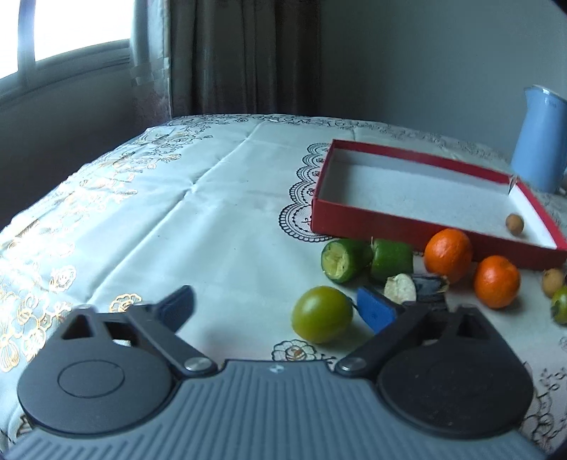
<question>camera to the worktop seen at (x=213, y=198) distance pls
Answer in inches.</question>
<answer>11.3 inches</answer>
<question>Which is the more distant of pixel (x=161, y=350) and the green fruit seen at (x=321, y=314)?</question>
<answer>The green fruit seen at (x=321, y=314)</answer>
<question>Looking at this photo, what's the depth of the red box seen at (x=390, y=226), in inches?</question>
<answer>8.0 inches</answer>
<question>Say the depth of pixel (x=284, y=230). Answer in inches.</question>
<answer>9.5 inches</answer>
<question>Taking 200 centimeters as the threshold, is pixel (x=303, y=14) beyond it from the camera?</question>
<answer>No</answer>
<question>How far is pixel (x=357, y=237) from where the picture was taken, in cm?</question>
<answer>22.0 centimeters</answer>
